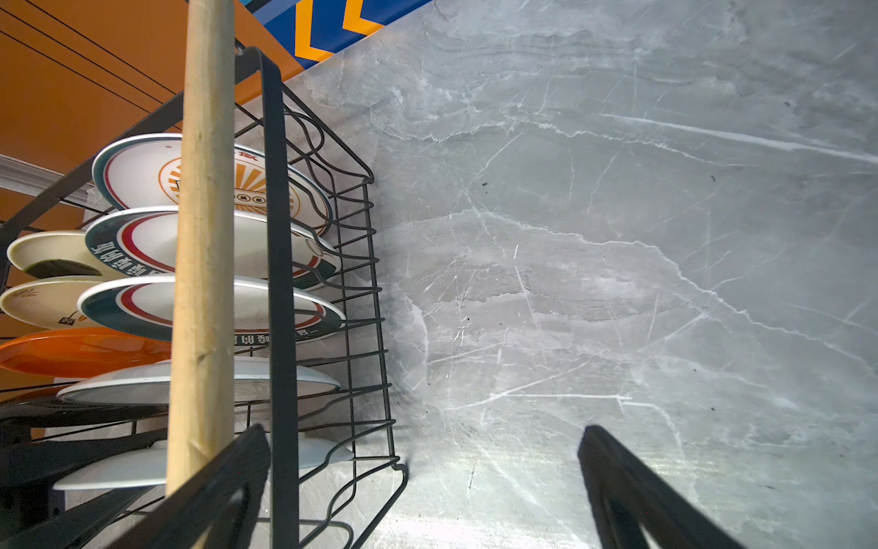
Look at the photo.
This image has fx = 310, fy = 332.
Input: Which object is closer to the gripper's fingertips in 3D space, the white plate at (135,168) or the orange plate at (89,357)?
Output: the white plate
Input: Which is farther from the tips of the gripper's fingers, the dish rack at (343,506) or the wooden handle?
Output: the dish rack
